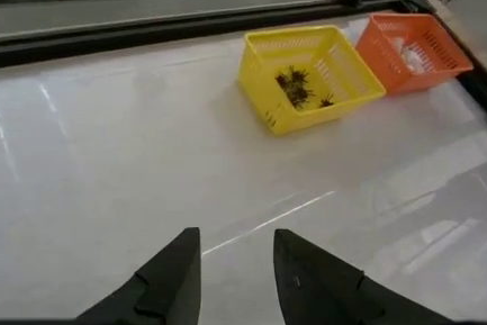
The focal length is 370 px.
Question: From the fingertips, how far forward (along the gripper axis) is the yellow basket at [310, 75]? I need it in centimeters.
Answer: about 40.2 centimeters

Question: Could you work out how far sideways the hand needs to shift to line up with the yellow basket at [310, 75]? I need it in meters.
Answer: right: 0.127 meters

